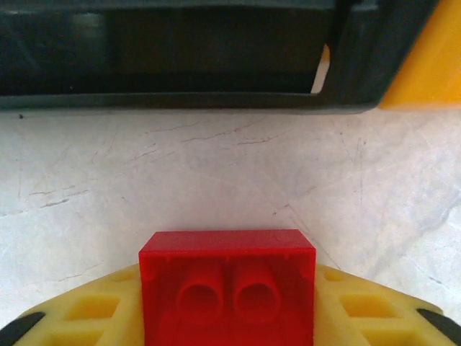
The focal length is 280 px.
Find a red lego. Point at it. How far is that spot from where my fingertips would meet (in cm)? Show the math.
Where the fingertips would meet: pixel (228, 281), depth ≈ 9.3 cm
Red lego: pixel (220, 287), depth ≈ 7.2 cm
Ahead = object depth - fingertip depth = 7.2 - 9.3 = -2.1 cm
Right of the fingertips ≈ -0.2 cm
Down from the fingertips ≈ -0.6 cm
Straight-line distance = sqrt(ahead^2 + right^2 + down^2) = sqrt((-2.1)^2 + (-0.2)^2 + (-0.6)^2) = 2.2 cm
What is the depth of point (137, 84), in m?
0.06
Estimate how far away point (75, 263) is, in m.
0.10
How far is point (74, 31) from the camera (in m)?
0.05
